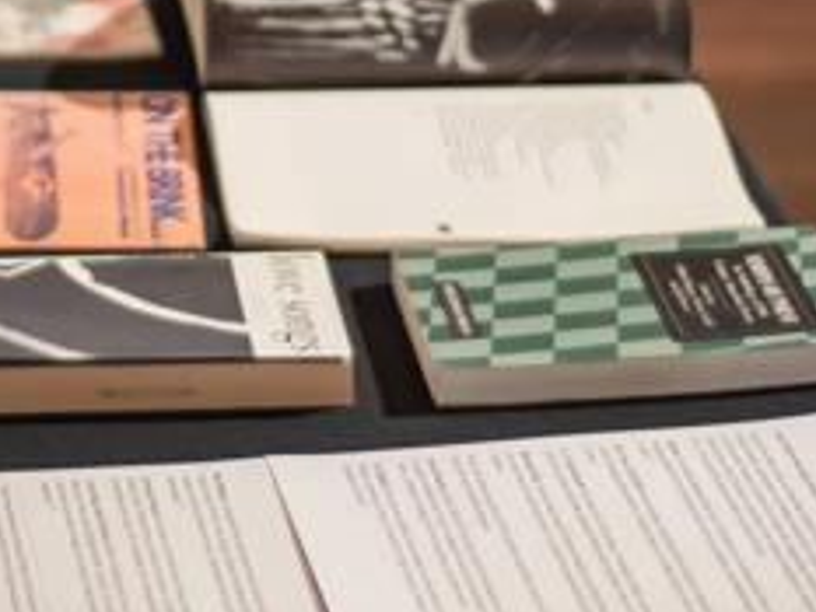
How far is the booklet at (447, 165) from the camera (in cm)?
180.0
